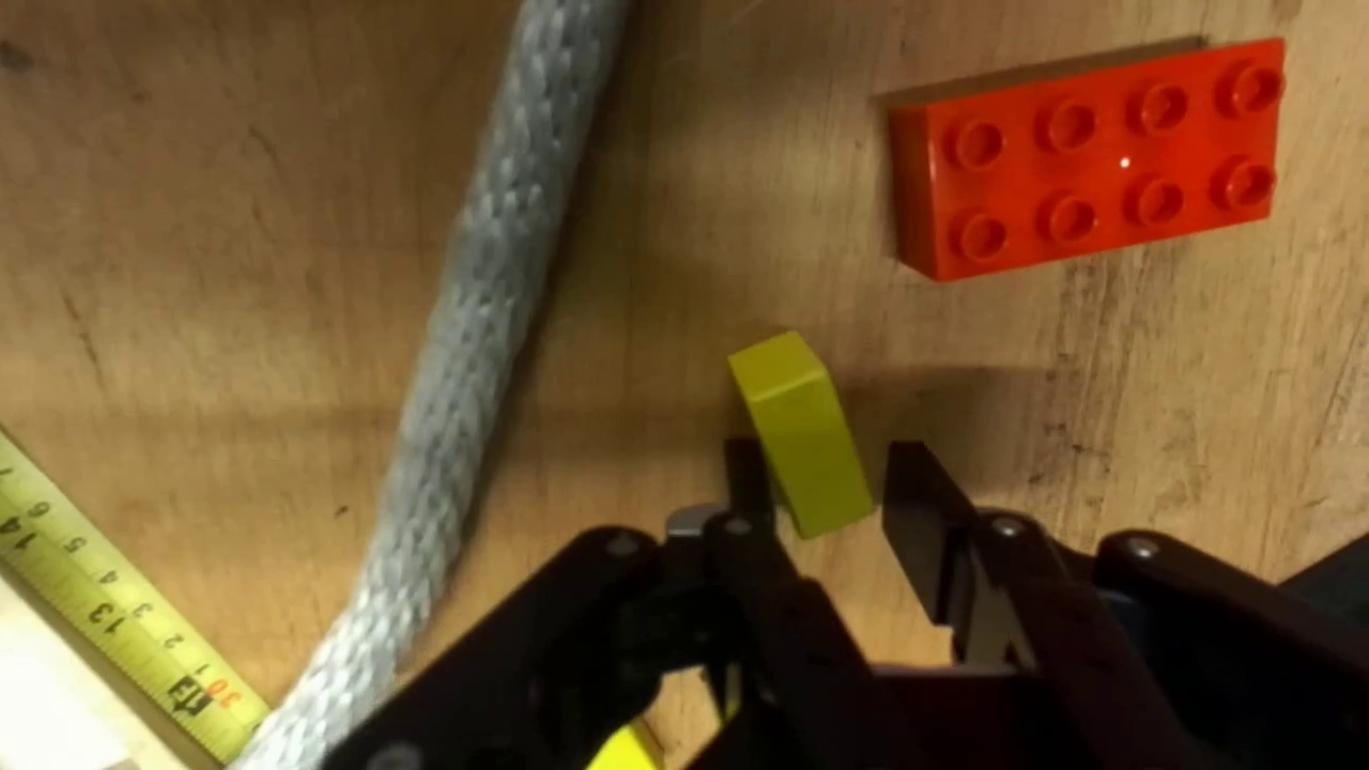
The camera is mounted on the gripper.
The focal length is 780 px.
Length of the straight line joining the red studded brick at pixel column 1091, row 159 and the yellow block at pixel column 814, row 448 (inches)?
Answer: roughly 2.8 in
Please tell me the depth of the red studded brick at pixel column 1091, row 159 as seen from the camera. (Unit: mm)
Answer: 139 mm, roughly.
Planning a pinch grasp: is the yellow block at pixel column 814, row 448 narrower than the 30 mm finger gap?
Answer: Yes.
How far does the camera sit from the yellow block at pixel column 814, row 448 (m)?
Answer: Somewhere near 0.150 m.
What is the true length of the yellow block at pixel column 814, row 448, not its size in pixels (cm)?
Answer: Estimated 4.1 cm.
